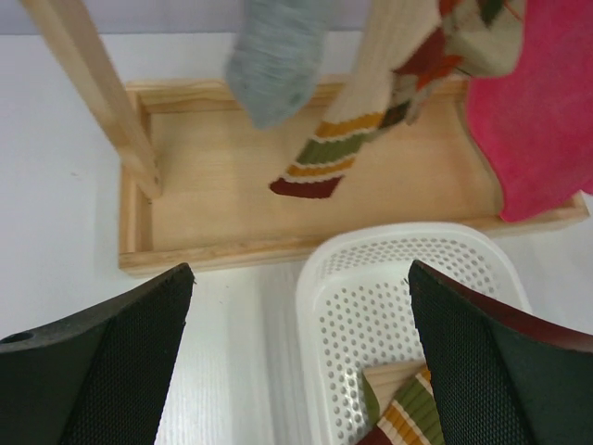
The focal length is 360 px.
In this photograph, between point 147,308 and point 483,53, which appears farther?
point 483,53

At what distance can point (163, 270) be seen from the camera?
15.24 inches

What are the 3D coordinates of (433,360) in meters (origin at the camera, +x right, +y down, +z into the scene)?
(0.044, 0.046, 0.121)

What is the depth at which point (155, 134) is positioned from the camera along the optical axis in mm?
470

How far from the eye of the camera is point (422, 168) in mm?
508

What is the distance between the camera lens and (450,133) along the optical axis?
1.763 feet

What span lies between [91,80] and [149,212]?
7.91 inches

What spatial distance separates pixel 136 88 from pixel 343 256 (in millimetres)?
319

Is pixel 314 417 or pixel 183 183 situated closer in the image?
pixel 314 417

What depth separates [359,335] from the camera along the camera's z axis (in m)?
0.415

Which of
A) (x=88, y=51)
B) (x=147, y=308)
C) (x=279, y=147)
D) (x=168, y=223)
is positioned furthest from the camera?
(x=279, y=147)

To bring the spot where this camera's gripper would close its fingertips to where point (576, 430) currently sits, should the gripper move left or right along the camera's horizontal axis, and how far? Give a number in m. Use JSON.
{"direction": "right", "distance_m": 0.048}

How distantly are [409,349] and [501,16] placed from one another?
1.097 feet

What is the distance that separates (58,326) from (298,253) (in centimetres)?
33.2

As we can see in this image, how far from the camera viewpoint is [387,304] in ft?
1.418

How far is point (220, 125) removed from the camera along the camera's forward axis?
488 millimetres

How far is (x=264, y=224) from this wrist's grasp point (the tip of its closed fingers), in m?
0.301

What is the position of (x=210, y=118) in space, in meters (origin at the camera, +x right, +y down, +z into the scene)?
(-0.123, -0.143, 0.490)

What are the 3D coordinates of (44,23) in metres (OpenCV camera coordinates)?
(-0.150, -0.116, 0.209)

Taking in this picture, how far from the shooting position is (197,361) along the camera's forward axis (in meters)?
0.387

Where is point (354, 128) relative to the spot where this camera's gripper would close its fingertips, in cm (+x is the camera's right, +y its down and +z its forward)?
(4.5, -9.6, 14.7)

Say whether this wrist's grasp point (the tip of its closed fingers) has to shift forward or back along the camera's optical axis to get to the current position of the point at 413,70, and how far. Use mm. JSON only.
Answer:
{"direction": "forward", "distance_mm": 116}

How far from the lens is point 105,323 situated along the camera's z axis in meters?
0.084

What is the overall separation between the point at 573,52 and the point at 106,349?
460 mm

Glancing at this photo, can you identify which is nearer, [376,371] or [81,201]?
[376,371]

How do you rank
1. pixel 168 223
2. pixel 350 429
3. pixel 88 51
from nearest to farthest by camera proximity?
pixel 88 51
pixel 350 429
pixel 168 223

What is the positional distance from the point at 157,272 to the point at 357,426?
269 mm
